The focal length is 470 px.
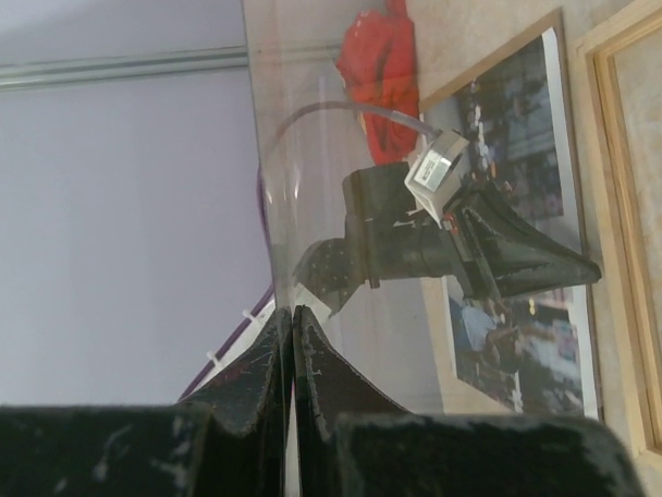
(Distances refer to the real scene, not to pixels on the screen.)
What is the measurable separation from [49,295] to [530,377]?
73.5cm

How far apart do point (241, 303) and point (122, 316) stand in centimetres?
20.1

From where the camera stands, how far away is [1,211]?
763 millimetres

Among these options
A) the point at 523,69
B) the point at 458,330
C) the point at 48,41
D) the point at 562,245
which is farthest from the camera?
the point at 48,41

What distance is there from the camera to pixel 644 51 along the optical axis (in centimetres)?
34.5

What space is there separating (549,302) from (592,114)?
0.186 meters

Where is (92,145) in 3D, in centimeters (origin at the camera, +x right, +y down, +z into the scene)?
(-41.8, -18.0, 79.9)

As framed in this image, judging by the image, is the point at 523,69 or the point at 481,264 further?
the point at 523,69

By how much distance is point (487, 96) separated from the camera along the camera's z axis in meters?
0.535

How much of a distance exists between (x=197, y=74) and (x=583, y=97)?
26.01 inches

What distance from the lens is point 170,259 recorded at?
2.632ft

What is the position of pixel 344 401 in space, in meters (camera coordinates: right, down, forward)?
(0.002, 0.025, 0.077)

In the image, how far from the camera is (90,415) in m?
0.032

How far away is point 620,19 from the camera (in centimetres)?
35.1

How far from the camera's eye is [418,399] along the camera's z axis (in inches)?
32.04

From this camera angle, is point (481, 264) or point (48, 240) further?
point (48, 240)

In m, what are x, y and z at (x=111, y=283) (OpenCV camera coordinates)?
(-0.375, 0.060, 0.781)

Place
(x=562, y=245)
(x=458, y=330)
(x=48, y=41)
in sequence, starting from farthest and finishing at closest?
1. (x=48, y=41)
2. (x=458, y=330)
3. (x=562, y=245)

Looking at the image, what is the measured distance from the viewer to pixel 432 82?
26.26 inches

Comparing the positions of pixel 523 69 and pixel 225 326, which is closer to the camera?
pixel 523 69

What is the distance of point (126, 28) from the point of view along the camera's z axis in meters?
0.748

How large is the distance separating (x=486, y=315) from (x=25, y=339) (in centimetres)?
72.1
